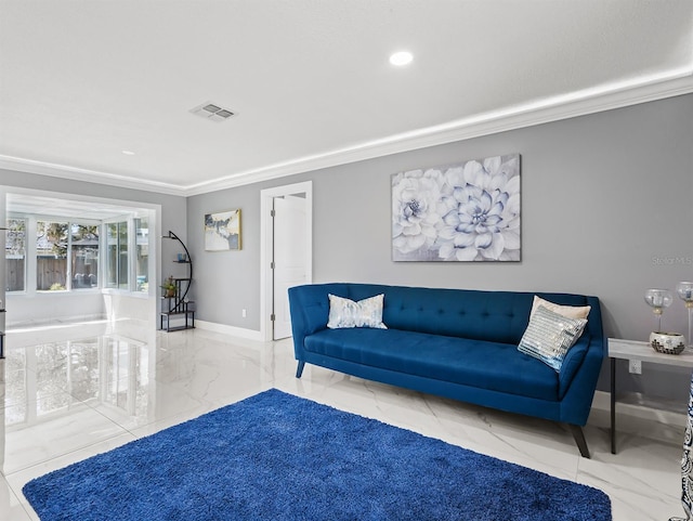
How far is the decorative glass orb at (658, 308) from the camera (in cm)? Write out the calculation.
Opposite edges: (647, 289), (661, 330)
Real span ≈ 27.9 cm
Span in the image = √((661 − 647)² + (330 − 289)²) = 43 px
Focal length ≈ 370 px
Distance from the camera = focal length × real span / span in the image = 370 × 27.9 / 43 = 240.1 cm
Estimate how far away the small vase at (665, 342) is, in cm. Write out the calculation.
Opposite edges: (649, 341), (685, 345)
Real span ≈ 21.6 cm
Span in the image = √((685 − 649)² + (345 − 341)²) = 36 px
Distance from the camera = focal length × real span / span in the image = 370 × 21.6 / 36 = 222.0 cm
